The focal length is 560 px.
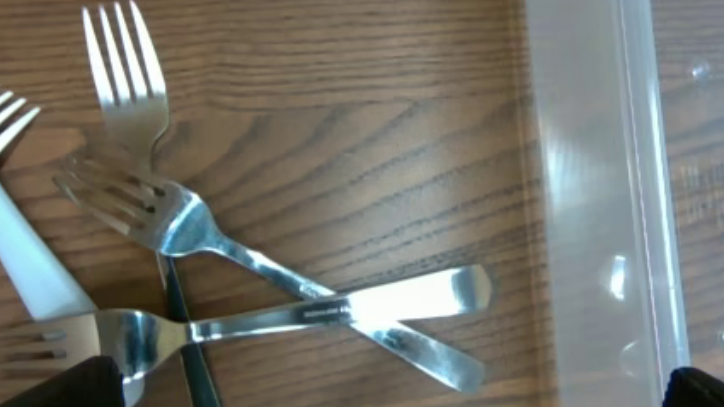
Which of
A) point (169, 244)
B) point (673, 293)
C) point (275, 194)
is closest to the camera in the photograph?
point (673, 293)

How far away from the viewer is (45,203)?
0.216m

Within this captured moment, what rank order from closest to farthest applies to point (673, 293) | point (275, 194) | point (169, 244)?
point (673, 293) < point (169, 244) < point (275, 194)

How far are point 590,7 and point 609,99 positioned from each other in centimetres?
3.6

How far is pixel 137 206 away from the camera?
8.51 inches

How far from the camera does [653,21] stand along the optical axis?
242 millimetres

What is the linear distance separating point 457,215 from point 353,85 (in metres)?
0.069

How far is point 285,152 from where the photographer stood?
0.225 meters

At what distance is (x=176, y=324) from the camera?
205mm

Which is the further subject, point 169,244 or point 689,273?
point 689,273

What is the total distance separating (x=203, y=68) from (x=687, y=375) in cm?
19.9

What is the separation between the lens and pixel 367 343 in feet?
0.723

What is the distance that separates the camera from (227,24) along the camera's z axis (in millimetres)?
227

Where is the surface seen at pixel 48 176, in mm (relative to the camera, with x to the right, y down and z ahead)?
(-119, -11, 217)

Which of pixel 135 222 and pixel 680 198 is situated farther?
pixel 680 198

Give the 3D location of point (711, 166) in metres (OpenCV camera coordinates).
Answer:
(0.158, -0.017, 0.238)

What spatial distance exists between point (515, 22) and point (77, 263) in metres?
0.203

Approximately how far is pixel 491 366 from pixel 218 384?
0.352ft

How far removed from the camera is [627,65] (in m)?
0.138

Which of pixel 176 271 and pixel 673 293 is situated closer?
pixel 673 293

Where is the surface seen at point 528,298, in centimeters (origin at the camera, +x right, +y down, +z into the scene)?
(7.0, 4.0, 22.7)

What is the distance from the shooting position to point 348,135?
0.227m

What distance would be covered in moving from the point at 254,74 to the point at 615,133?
14.2 centimetres
